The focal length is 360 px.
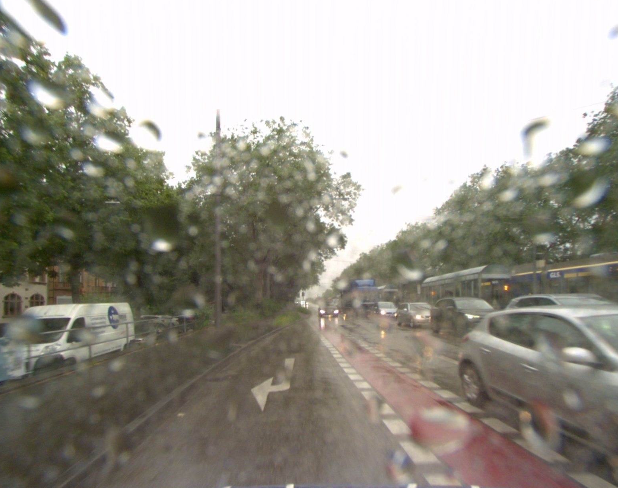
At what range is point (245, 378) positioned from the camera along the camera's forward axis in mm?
7686

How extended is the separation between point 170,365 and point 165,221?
17.8 metres

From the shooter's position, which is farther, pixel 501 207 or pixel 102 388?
pixel 501 207

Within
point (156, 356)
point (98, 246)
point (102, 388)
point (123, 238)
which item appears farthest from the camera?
point (123, 238)

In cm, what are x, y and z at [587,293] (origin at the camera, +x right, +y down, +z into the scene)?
(1153, 216, 1551)

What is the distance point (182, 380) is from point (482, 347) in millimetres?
5550

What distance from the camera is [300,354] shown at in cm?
1140

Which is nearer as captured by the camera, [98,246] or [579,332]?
[579,332]

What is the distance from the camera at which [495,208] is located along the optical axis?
47.5 meters

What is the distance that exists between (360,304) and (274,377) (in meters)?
27.1

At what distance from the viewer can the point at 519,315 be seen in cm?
1090

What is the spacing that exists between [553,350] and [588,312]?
7681mm

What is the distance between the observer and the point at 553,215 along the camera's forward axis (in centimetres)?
4049

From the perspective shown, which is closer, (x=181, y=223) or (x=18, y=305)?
(x=181, y=223)

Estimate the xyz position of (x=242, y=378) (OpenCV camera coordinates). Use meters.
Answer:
(-1.50, 3.01, 7.70)

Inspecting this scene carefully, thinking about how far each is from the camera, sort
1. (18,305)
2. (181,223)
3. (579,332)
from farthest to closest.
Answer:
(18,305) > (181,223) > (579,332)

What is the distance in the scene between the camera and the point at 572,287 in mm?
16520

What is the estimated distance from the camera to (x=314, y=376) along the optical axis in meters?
7.98

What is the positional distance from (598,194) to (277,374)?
34.3m

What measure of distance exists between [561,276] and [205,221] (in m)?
26.0

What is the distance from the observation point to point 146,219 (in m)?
25.5

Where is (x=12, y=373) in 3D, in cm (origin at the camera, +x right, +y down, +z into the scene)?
(-500, 215, 557)

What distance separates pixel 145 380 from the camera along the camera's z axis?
6851mm
